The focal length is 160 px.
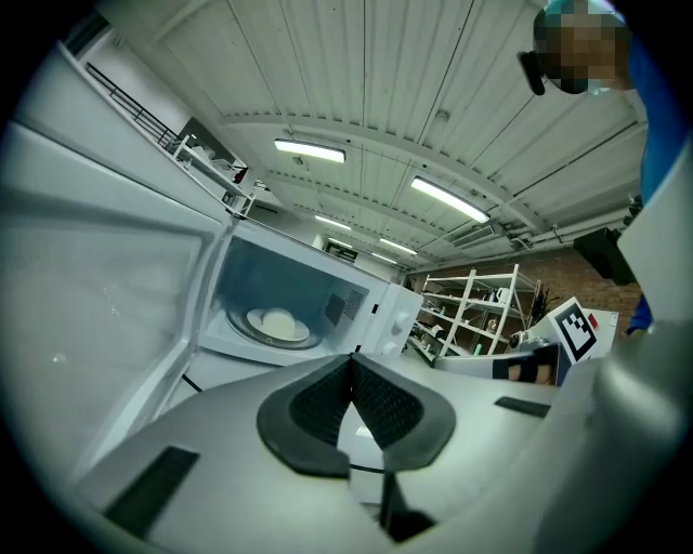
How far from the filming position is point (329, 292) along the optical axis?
0.53 m

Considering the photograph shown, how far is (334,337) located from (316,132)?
102.67 inches

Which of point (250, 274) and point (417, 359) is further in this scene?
point (417, 359)

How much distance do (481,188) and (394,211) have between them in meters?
2.08

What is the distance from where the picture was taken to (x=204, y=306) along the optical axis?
213 mm

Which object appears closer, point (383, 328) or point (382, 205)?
point (383, 328)

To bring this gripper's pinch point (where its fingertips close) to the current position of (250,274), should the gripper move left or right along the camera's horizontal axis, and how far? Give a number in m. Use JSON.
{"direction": "left", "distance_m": 0.294}

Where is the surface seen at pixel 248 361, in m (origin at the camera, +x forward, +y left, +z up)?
(0.271, 0.194, -0.170)

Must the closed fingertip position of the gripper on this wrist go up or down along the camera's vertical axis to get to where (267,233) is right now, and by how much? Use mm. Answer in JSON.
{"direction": "up", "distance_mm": 123}

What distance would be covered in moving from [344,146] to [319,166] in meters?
0.93

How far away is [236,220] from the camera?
8.69 inches

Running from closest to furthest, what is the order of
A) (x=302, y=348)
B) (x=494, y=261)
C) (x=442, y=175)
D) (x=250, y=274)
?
(x=302, y=348) < (x=250, y=274) < (x=442, y=175) < (x=494, y=261)

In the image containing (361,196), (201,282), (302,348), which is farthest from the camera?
(361,196)

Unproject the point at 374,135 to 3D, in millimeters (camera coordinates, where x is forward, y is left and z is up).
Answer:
(1690, -339, 1780)

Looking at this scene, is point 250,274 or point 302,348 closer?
point 302,348

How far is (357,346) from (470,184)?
2.45 metres

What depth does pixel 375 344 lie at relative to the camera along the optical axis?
0.35 metres

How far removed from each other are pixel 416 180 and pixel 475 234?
1.79 meters

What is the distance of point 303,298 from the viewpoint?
518mm

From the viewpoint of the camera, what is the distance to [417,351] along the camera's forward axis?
344.7 cm

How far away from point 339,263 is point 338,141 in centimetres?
267.8

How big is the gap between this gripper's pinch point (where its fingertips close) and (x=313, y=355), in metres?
0.26

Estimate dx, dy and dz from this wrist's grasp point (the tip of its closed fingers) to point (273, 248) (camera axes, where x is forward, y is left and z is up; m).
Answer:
(0.146, 0.131, 0.099)

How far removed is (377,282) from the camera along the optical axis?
13.63 inches

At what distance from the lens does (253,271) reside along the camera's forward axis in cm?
44.7

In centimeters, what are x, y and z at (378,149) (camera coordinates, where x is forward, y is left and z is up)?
(202.5, -45.3, 184.2)

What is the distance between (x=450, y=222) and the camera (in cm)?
302.5
